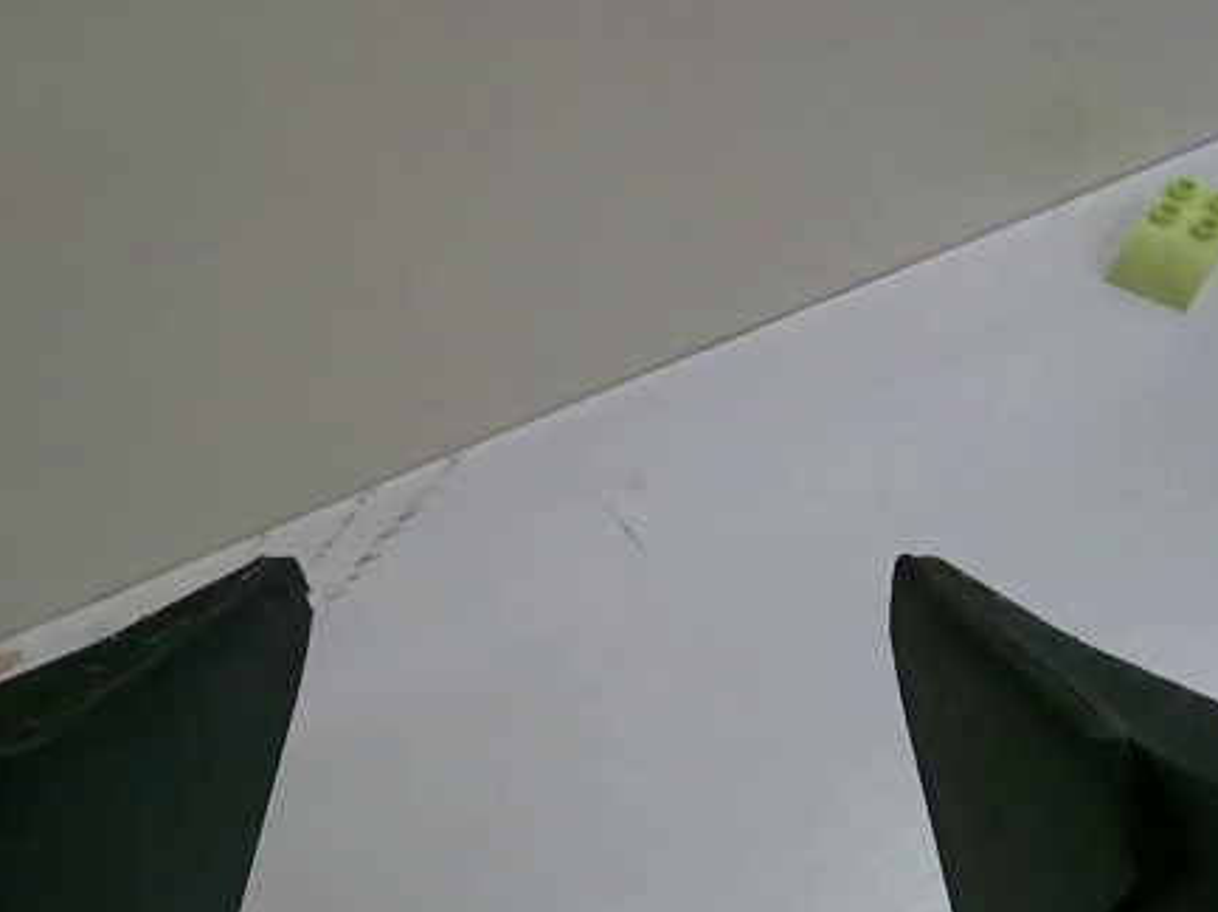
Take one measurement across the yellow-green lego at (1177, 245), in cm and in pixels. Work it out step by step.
Physical span ≈ 5.1 cm
Edges: (1147, 296), (1211, 189)
Apparent span = √((1211 − 1147)² + (296 − 189)²) = 125 px
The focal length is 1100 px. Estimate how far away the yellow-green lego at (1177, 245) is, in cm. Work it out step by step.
Distance = focal length × physical span / apparent span = 1100 × 5.1 / 125 = 44.9 cm
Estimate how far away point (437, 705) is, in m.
0.367
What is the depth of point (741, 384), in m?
0.431
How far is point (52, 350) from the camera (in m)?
0.321
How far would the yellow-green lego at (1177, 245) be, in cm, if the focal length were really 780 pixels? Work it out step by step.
Distance = focal length × physical span / apparent span = 780 × 5.1 / 125 = 31.8 cm
